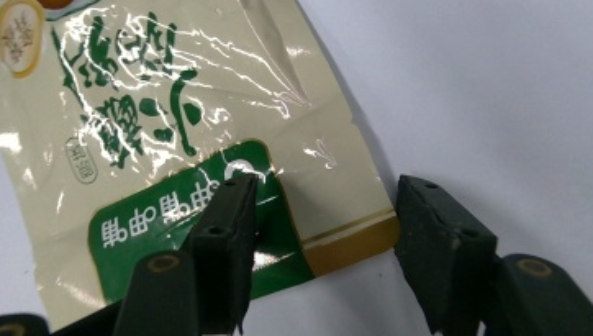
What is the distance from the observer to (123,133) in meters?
0.120

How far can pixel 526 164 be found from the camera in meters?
0.103

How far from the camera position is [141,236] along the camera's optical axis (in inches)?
4.57

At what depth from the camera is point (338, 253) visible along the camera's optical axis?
0.347 ft

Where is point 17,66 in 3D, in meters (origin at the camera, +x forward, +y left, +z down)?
(0.130, 0.104, -0.038)

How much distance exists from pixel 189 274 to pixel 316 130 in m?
0.049

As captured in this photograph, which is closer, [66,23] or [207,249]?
[207,249]

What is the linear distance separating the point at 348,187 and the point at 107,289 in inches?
3.29

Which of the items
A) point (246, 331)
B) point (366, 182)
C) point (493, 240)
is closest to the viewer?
point (493, 240)

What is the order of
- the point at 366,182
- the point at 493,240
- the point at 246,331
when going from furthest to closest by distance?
the point at 246,331 > the point at 366,182 > the point at 493,240

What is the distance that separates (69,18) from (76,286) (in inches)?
3.73

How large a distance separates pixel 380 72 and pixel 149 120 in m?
0.077

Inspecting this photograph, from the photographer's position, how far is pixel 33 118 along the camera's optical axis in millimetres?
130

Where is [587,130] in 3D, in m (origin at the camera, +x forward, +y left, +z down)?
(0.101, -0.082, -0.011)

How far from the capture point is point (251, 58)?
0.343 feet

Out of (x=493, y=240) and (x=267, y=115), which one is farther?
(x=267, y=115)

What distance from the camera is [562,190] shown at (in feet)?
0.331

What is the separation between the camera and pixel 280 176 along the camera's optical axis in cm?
9.3

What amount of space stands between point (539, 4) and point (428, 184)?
7.0 cm

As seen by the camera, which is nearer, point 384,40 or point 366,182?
point 366,182

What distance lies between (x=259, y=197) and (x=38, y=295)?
10.4 cm

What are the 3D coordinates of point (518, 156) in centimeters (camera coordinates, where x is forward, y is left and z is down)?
(10.4, -6.4, -0.3)

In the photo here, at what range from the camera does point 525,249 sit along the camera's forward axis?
0.101 m
